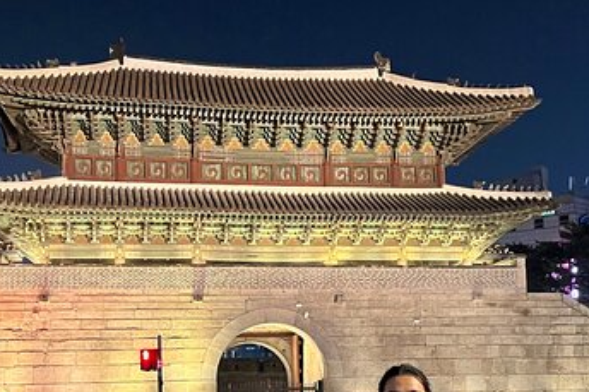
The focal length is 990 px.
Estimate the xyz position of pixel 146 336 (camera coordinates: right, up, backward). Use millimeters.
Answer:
(-4609, -4365, -30572)

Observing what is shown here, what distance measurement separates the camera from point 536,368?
33.5 metres

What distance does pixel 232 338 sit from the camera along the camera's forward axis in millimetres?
31695

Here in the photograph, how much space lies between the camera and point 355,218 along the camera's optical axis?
107 ft

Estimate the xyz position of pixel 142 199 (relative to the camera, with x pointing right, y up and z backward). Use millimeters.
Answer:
(-4893, -110, -31687)

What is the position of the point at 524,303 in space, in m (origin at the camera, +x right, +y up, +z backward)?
(7.94, -3.72, -34.30)

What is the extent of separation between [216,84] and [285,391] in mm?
11185

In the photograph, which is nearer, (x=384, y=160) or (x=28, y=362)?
(x=28, y=362)

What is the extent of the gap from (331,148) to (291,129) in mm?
1732

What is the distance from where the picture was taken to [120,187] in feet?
106

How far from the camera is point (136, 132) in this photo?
33.2m

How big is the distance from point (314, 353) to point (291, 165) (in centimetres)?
661

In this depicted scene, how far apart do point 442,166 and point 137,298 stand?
40.3 feet

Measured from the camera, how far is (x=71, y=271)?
30.9 m

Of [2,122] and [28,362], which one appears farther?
[2,122]

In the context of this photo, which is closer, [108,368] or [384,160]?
[108,368]

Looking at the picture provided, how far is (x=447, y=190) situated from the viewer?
116 ft

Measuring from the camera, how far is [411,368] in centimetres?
430

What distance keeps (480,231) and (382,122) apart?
527cm

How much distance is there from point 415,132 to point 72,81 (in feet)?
39.7

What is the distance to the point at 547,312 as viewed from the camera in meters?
34.4
